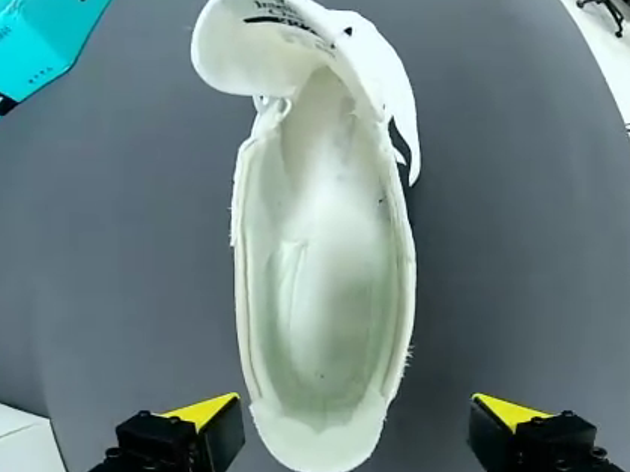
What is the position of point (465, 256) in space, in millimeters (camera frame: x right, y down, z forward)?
(109, 13, 212)

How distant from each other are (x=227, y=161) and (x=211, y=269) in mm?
82

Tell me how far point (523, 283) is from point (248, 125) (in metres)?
0.25

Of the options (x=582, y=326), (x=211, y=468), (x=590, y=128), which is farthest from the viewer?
(x=590, y=128)

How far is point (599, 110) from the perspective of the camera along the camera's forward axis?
239mm

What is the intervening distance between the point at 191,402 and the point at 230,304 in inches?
3.22

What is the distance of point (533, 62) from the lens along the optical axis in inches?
9.84

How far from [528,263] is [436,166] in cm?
10.7

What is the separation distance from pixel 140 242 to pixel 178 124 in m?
0.10

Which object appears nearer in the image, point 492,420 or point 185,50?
point 492,420

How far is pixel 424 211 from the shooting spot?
22.0 cm

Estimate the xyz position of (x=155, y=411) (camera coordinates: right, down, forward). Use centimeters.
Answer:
(-13.1, 13.0, 19.9)

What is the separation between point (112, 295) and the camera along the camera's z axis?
0.22 meters

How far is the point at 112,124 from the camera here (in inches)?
9.90

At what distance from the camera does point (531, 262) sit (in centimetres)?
20.9

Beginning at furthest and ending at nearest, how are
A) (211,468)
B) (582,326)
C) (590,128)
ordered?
(590,128) > (582,326) > (211,468)

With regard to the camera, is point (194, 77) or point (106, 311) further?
point (194, 77)

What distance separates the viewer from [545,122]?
23.4 centimetres

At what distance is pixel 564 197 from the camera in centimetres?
21.8

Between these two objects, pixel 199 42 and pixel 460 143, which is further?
pixel 460 143

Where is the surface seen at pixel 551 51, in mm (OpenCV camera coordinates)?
(266, -239, 255)

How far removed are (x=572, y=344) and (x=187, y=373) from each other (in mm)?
315

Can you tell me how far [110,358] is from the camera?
0.21 meters
